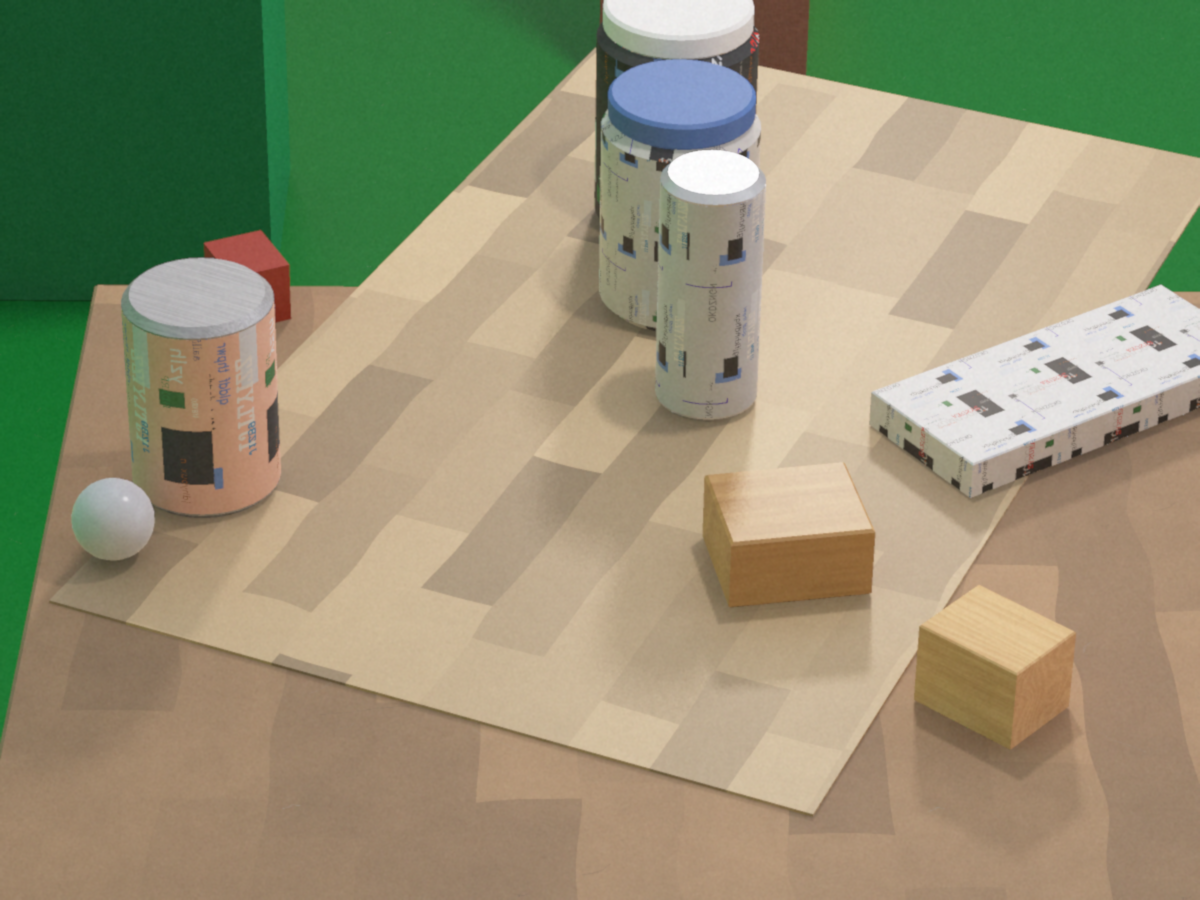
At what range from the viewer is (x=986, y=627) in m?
1.70

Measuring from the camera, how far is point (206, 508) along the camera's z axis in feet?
6.01

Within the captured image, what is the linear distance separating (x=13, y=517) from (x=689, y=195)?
5.130 ft

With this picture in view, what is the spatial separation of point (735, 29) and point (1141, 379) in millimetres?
294

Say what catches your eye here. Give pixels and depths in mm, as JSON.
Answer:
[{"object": "can", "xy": [202, 386], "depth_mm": 1793}]

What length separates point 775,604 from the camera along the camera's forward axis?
1.78 meters

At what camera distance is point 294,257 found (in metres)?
3.69

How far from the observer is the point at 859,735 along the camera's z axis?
1.70 metres

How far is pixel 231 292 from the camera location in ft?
5.93

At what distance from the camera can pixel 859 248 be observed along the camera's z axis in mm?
2073

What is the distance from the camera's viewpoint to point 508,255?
2.06 metres

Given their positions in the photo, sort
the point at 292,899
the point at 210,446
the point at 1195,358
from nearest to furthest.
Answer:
1. the point at 292,899
2. the point at 210,446
3. the point at 1195,358

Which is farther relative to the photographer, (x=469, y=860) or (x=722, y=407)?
(x=722, y=407)

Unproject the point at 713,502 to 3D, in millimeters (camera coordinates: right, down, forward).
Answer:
(55, 25, 1793)

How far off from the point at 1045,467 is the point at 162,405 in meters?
0.45

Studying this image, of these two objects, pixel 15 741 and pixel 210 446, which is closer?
pixel 15 741

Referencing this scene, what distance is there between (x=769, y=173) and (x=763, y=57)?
73.68 inches

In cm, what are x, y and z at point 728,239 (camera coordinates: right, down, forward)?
(6.4, -10.5, 185.7)
